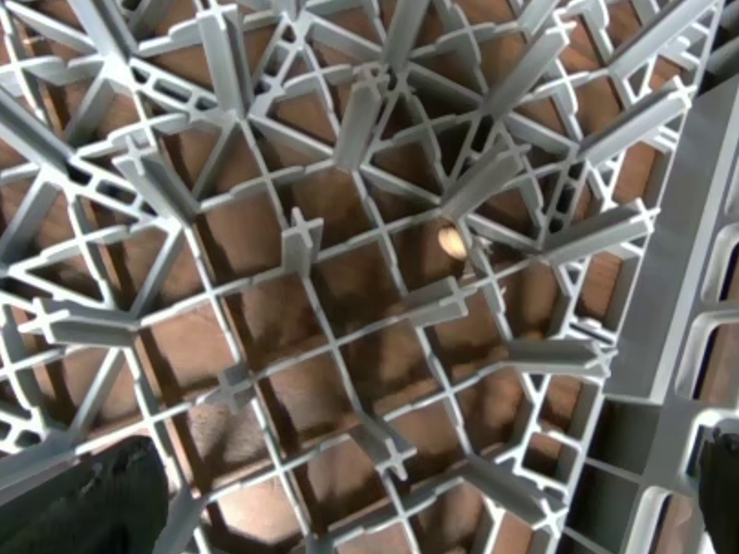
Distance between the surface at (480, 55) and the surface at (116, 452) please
265 mm
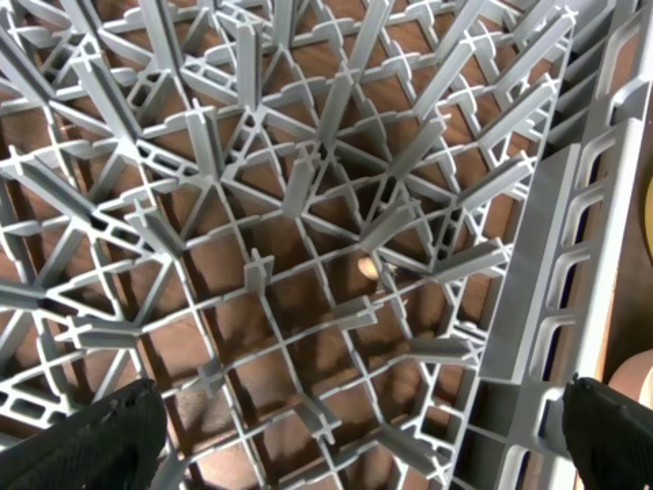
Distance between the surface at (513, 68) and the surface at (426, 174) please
99 mm
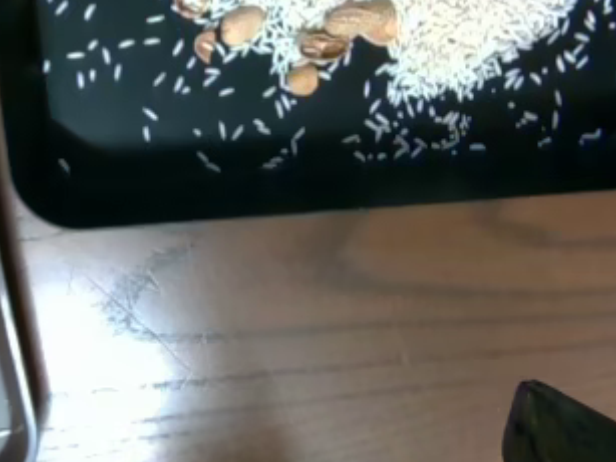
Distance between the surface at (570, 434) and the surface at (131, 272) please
226 mm
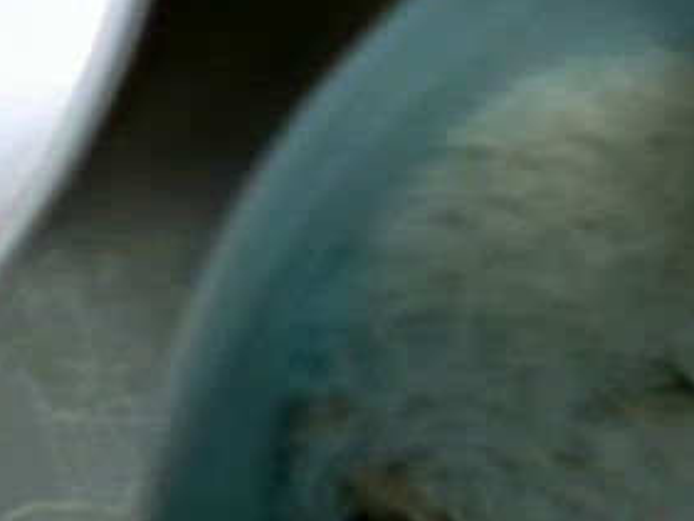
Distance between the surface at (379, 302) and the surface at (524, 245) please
19 mm
